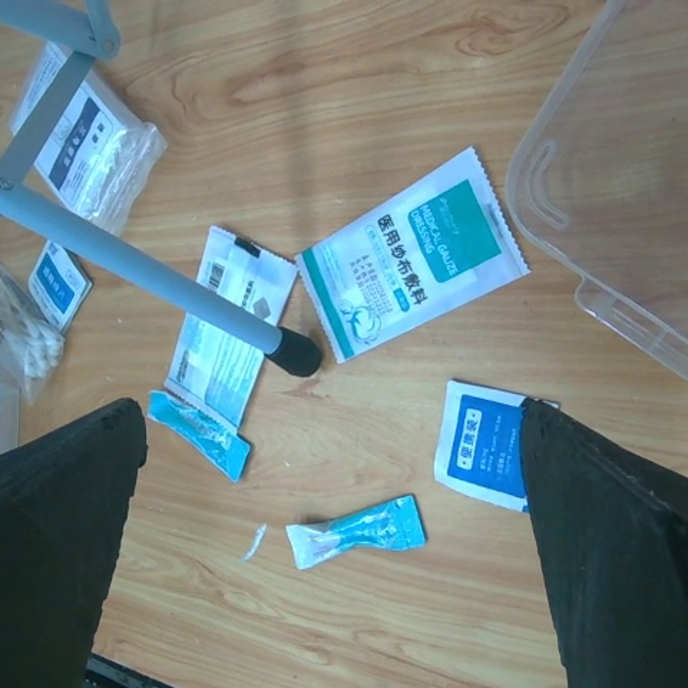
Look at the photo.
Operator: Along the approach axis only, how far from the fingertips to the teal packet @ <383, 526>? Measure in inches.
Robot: The remaining forward travel before the fingers are even with the teal packet @ <383, 526> is 1.6 in.
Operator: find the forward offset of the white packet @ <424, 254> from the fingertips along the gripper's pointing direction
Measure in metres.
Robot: To be level with the white packet @ <424, 254>, the gripper must still advance 0.125 m.
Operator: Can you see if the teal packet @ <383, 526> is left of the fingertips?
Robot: No.
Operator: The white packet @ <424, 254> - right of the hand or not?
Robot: Yes.
